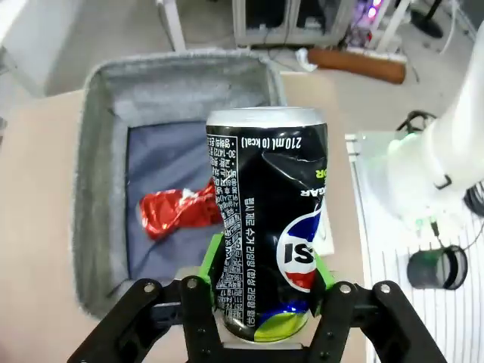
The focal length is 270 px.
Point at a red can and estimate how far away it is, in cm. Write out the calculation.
Position in the image: (178, 211)
Edges: (174, 189), (183, 228)
Span in pixels = √((183 - 174)² + (228 - 189)²) = 40 px
Real span ≈ 4.5 cm
Depth = focal length · real span / span in pixels = 270 · 4.5 / 40 = 30.4 cm
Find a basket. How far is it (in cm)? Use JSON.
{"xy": [98, 151], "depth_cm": 31.0}
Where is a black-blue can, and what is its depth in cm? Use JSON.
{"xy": [268, 219], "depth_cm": 10.3}
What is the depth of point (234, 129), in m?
0.09
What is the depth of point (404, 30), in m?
1.62
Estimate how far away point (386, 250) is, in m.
0.45
